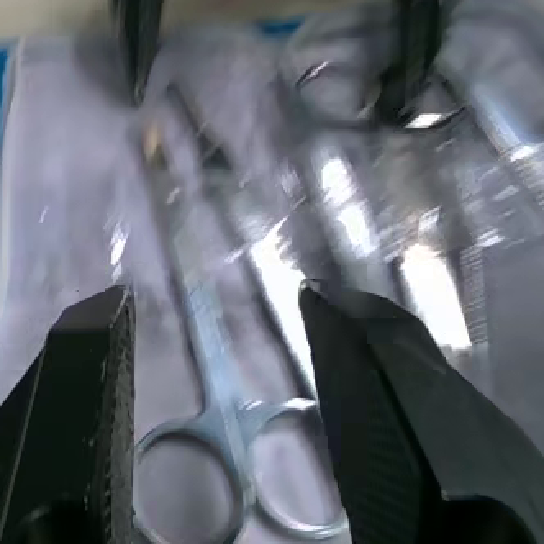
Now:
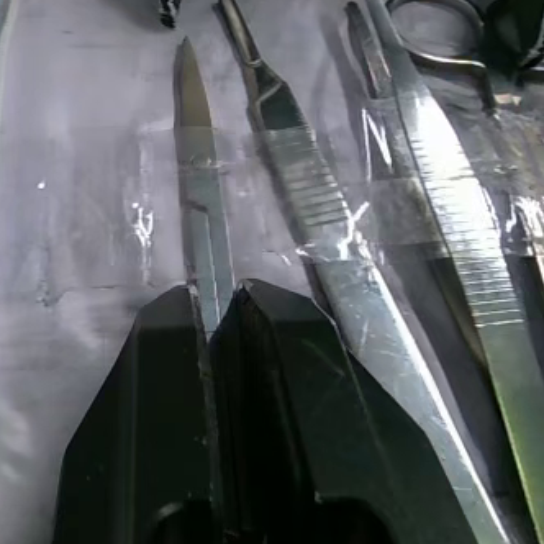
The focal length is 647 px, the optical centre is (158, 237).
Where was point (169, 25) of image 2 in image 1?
[136, 105]
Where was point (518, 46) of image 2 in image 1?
[395, 100]
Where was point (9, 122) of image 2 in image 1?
[18, 173]
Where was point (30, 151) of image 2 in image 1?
[34, 193]
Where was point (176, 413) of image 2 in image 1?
on the gripper
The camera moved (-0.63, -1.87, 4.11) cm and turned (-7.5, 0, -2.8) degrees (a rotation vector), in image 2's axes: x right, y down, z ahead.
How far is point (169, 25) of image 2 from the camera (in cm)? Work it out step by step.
In image 1: (136, 105)
Lens distortion: small
Without the rotation = (136, 105) rotated by (7.5, 0, 2.8) degrees = (144, 13)
Parallax in x = 144 - 169 = -25 px
Pixels from centre = 144 - 158 = -14 px
Depth = (focal length · move right - pixels from centre · move ahead) / parallax = (647 · (-0.63) - (-14) · 4.11) / (-25) = (-407.61 - (-57.54)) / (-25) = -350.07 / (-25) = 14.0 cm
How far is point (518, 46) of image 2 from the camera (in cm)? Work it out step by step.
In image 1: (395, 100)
Lens distortion: too large to triangulate
Depth ≈ 13.4 cm
